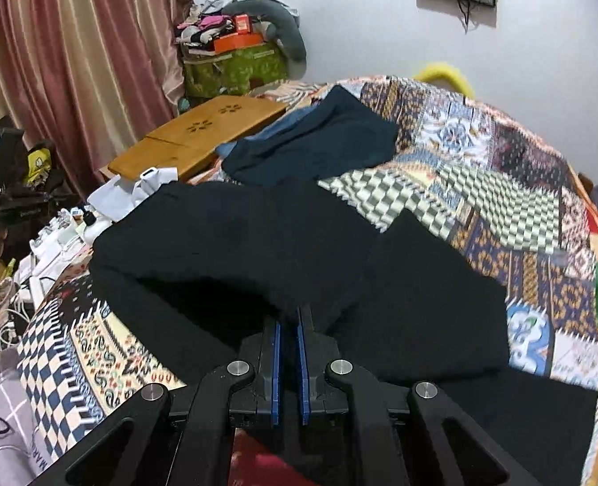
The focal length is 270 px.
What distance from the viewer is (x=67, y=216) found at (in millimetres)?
594

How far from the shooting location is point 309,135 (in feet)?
1.671

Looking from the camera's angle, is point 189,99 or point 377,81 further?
point 189,99

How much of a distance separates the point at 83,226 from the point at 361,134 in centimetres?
76.7

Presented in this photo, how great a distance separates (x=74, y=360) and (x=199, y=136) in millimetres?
673

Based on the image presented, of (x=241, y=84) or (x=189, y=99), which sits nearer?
(x=241, y=84)

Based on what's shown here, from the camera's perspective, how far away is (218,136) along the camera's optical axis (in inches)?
26.18

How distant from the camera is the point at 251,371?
0.075 m

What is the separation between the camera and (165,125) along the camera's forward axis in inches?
30.20

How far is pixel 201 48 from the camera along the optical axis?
49.18 inches

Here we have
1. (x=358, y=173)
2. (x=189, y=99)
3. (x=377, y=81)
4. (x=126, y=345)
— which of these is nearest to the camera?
(x=126, y=345)

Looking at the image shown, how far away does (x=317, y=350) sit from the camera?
0.290ft

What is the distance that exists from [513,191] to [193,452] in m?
0.605

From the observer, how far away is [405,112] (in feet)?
1.971

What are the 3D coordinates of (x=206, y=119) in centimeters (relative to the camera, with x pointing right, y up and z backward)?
(-28.2, 38.8, -75.8)

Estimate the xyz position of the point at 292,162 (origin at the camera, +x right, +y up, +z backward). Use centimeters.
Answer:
(-1.1, 14.2, -47.3)

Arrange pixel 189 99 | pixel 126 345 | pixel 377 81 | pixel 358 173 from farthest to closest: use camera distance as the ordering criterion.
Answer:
pixel 189 99
pixel 377 81
pixel 358 173
pixel 126 345

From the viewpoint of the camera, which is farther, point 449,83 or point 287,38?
point 287,38

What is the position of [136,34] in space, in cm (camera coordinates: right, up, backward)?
(-95.1, 127.3, -106.8)

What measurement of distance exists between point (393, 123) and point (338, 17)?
3.963 ft

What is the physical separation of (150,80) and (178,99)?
252 mm

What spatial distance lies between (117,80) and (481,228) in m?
1.780

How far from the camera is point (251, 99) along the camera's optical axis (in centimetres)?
85.2
